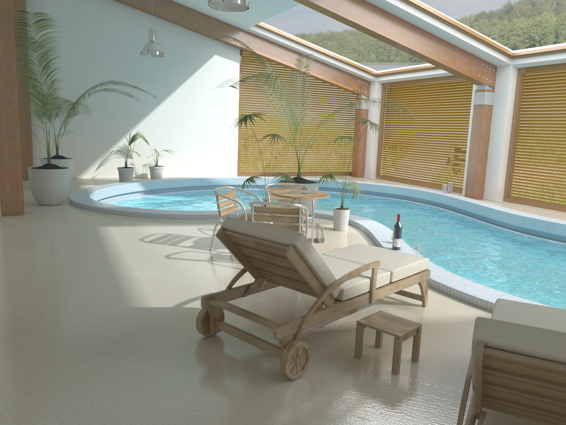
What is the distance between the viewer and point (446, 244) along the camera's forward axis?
7853 millimetres

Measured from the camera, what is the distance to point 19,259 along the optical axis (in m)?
5.21

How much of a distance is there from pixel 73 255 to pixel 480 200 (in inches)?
363

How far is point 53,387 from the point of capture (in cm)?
274

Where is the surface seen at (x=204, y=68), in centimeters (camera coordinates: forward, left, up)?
(1365, 219, 401)

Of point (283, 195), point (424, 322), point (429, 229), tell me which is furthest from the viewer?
point (429, 229)

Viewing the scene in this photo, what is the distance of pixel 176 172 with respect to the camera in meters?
13.8

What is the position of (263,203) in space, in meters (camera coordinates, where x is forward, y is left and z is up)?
(4.97, 0.19, 0.09)

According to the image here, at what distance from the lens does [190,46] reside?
13.4m

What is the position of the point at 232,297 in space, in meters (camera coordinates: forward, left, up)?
(3.50, 0.36, -0.61)

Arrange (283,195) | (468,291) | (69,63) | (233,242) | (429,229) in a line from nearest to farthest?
(233,242) → (468,291) → (283,195) → (429,229) → (69,63)

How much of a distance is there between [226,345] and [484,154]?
9841 mm

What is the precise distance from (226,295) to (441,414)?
62.1 inches

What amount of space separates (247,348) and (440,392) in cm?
125

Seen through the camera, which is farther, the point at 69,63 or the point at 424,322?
the point at 69,63

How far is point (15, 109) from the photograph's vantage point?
24.0ft

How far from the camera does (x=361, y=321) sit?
3.19m

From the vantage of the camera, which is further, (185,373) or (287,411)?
(185,373)

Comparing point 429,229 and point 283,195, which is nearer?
point 283,195

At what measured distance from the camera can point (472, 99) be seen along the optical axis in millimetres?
11866

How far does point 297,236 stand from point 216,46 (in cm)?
1194

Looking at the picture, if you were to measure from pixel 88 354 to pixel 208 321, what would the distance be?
80 centimetres

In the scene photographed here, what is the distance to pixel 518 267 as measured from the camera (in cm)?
667
